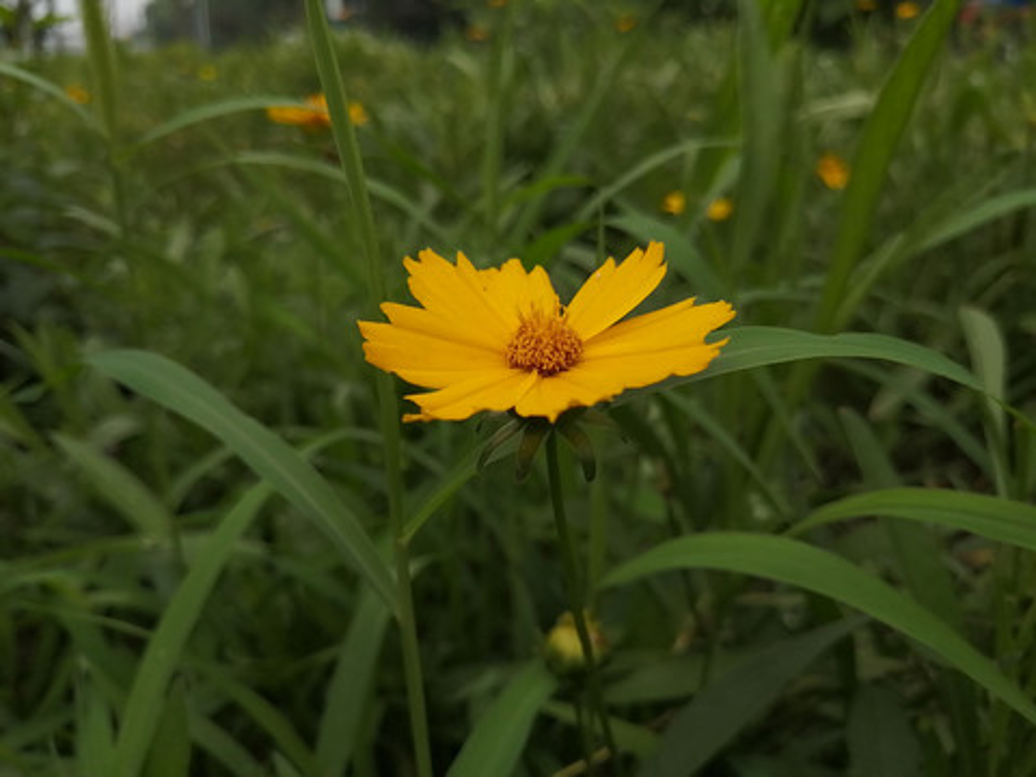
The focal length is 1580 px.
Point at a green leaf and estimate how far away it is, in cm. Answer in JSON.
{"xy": [823, 348], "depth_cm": 22.2}
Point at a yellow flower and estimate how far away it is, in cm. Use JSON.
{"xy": [536, 337], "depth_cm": 23.2}
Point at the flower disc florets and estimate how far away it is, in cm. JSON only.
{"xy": [544, 346], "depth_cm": 22.9}
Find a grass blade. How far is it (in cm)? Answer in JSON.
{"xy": [251, 452], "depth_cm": 26.1}
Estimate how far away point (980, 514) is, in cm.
23.9
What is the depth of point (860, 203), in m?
0.295
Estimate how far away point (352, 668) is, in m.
0.296
